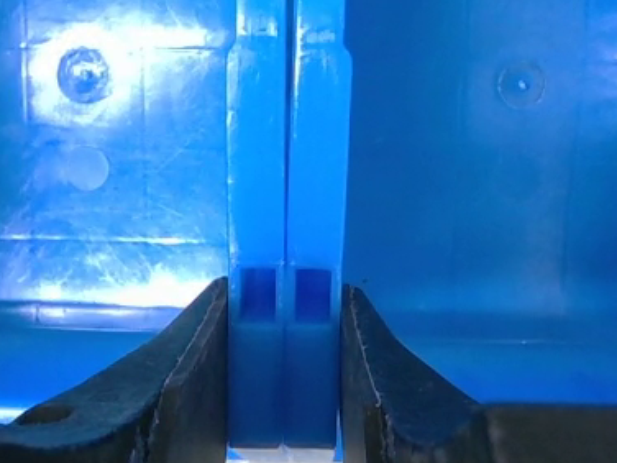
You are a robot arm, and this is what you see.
Check if the surface at (609, 56) is closer to camera than the surface at (415, 371). -> no
Find the depth of the surface at (360, 181). -> The range from the camera to the surface at (360, 181) is 22.3 cm.
Is the surface at (468, 10) farther from the camera than the surface at (192, 385)? -> yes
depth of the surface at (562, 87) -> Relative to the camera, the surface at (562, 87) sits at a depth of 21.5 cm.
Depth estimate for the surface at (204, 365), please. -> The surface at (204, 365) lies at roughly 9.4 cm from the camera.
Distance between the surface at (609, 56) and the surface at (468, 10) please -> Going straight from the surface at (609, 56) to the surface at (468, 10) covers 5.0 cm.
